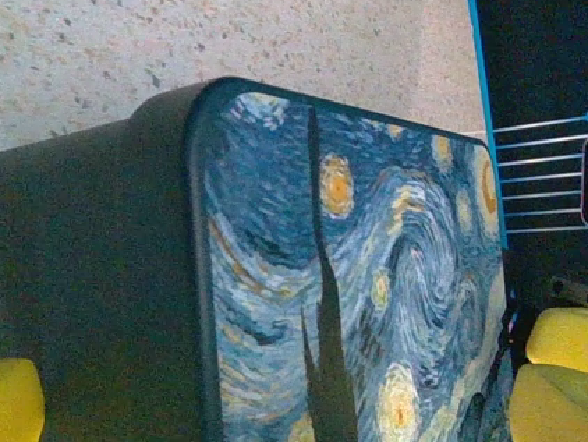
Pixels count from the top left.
Q1. the camera and the spot at (456,324) less than 0.07 meters apart?
A1. Nope.

Q2. please estimate depth for the spot at (227,409)
[m] Number only.
A2. 0.078

Q3. Depth reading at the spot at (20,374) (m)? Number only.
A3. 0.086

Q4. Distance of the spot at (456,324) relative to the spot at (29,149) (m)? Number only.
A4. 0.123

Q5. how much behind the spot at (29,149) is the spot at (91,7)
[m] Number only.
A5. 0.042

Q6. I'd like to know the distance between the spot at (82,18) and the spot at (91,7). [m] Number only.
A6. 0.005

